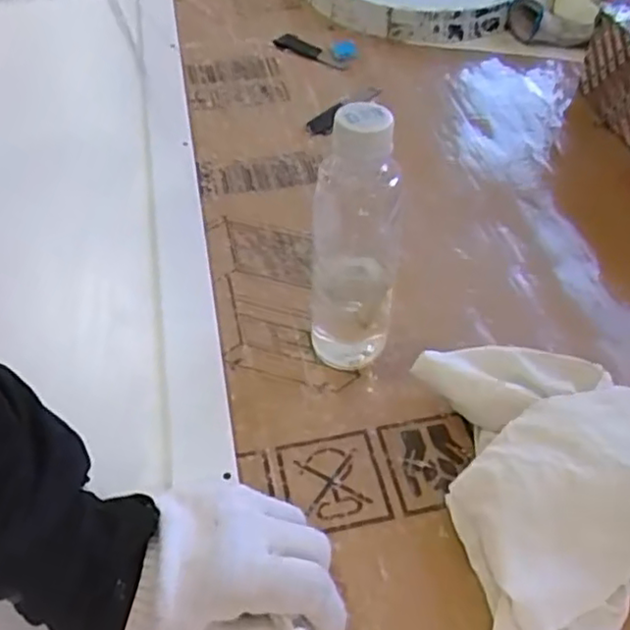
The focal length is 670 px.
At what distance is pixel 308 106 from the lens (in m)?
0.695

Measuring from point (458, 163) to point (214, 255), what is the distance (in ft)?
0.788

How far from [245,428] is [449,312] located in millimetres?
177

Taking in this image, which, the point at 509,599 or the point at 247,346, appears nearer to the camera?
the point at 509,599

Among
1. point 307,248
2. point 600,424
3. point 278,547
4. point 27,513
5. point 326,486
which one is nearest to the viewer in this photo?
point 27,513

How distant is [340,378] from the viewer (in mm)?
463

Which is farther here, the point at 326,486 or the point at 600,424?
the point at 326,486

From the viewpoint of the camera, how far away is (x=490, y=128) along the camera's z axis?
2.158 ft

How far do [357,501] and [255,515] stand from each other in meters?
0.082

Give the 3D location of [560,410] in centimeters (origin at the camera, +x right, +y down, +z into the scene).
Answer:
(14.0, 5.4, 38.1)

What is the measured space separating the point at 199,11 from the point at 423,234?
1.528 ft

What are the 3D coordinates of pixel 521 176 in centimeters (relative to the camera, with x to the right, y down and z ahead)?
(18.4, -12.4, 59.7)

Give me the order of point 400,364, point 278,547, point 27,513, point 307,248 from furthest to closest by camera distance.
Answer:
point 307,248, point 400,364, point 278,547, point 27,513

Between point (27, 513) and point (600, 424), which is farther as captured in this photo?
point (600, 424)

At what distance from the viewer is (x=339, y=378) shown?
0.463 meters

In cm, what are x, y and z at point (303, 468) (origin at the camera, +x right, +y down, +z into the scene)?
(-0.7, 9.7, 42.0)

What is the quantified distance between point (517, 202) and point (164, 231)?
30.5cm

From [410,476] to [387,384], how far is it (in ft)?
0.242

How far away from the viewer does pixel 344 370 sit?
0.465 metres

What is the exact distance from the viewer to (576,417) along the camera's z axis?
0.375 meters

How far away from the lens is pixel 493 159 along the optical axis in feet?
2.030

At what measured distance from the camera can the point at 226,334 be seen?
0.495m

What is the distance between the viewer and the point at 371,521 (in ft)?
1.301
